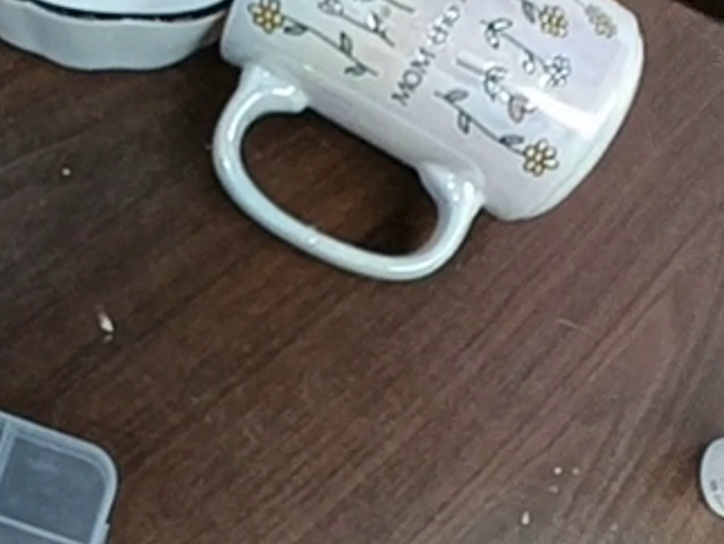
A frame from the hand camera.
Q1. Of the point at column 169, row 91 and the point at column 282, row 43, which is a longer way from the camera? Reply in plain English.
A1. The point at column 169, row 91 is the farther one.

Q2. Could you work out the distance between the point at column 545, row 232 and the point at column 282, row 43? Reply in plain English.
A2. Best guess: 13.1 centimeters.

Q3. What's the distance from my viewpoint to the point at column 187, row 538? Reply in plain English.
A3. 20.4 centimeters or so.

